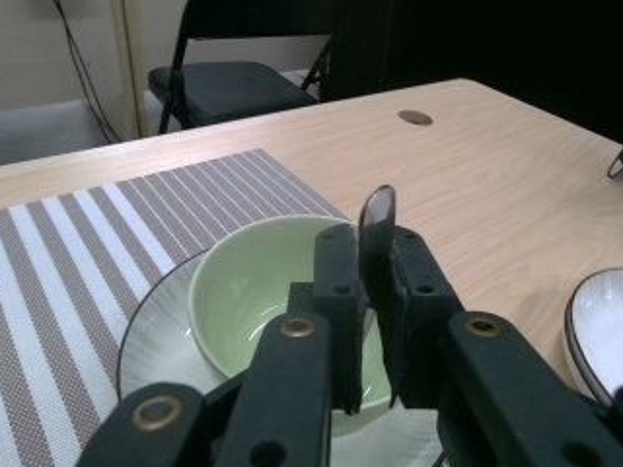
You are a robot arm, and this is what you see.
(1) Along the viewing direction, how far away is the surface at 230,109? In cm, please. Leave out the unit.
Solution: 104.4
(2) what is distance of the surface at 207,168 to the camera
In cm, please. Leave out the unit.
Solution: 41.2
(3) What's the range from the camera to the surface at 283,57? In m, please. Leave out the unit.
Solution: 1.851
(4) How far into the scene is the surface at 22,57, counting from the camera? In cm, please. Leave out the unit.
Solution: 122.9
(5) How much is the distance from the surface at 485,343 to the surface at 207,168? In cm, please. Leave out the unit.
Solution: 37.9
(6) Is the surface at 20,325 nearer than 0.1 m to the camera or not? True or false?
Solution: false
